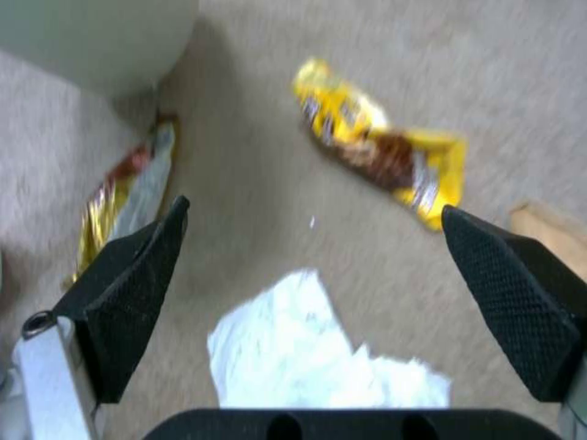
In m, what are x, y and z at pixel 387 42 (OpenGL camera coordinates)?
(0.122, 0.175, -0.376)

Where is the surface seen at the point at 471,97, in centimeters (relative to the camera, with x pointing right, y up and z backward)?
(20.9, 11.1, -34.0)

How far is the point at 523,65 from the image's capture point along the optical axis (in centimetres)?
34.8

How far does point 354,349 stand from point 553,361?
18.2 cm

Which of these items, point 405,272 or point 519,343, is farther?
point 405,272

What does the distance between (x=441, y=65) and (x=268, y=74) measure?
0.213m

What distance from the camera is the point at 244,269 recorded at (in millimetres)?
274

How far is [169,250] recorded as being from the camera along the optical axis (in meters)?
0.107

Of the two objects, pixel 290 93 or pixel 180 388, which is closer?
pixel 180 388

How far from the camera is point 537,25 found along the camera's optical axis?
1.190 ft

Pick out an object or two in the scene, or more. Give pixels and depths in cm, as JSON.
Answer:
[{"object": "tissue", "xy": [318, 351], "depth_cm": 24.6}]

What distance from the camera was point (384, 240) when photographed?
0.910 ft

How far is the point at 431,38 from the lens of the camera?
1.218 feet

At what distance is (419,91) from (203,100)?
26.2 centimetres

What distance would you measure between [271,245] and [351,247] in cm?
7.4

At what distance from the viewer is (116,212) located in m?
0.289

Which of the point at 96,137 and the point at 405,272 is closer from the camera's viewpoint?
the point at 405,272

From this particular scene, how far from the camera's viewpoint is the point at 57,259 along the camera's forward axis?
296mm
